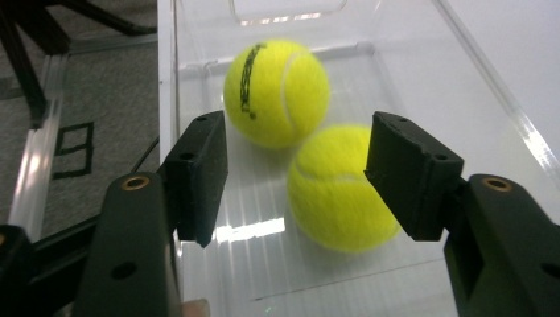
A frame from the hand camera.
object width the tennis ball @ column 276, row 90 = 63 millimetres
